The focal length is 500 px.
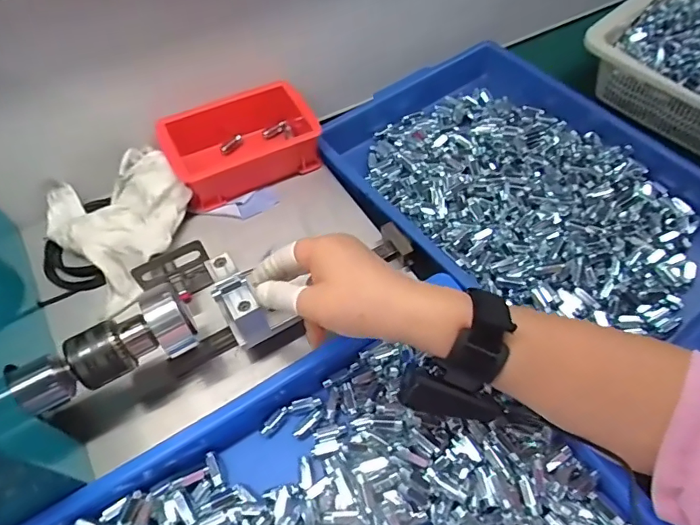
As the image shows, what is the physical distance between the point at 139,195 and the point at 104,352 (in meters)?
0.199

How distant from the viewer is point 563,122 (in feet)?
1.904

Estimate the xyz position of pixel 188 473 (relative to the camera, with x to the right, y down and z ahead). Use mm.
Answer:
(-126, 166, 409)

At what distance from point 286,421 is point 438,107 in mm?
418

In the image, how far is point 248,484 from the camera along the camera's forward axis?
40.5 centimetres

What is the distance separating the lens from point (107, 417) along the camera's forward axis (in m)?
0.445

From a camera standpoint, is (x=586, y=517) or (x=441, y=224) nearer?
(x=586, y=517)

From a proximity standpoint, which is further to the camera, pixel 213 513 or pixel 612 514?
pixel 213 513

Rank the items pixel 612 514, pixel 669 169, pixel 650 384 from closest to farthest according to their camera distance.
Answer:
pixel 650 384 → pixel 612 514 → pixel 669 169

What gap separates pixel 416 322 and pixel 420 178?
0.262 meters

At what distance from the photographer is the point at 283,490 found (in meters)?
0.382

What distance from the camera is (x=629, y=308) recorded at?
44.3cm

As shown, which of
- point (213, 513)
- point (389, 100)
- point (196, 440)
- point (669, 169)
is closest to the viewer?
point (213, 513)

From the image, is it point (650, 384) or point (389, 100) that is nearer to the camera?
point (650, 384)

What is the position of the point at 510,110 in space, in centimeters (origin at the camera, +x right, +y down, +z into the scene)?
(20.1, -19.0, 61.2)

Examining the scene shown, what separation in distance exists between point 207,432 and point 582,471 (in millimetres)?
296

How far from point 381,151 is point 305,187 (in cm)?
10.6

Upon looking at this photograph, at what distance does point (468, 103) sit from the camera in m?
0.618

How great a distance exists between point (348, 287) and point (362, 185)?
0.713ft

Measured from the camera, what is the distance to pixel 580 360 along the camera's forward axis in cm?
32.6

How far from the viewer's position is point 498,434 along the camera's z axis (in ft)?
1.228

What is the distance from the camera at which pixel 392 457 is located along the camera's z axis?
390mm

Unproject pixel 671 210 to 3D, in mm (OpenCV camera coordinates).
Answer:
(333, -54, 492)
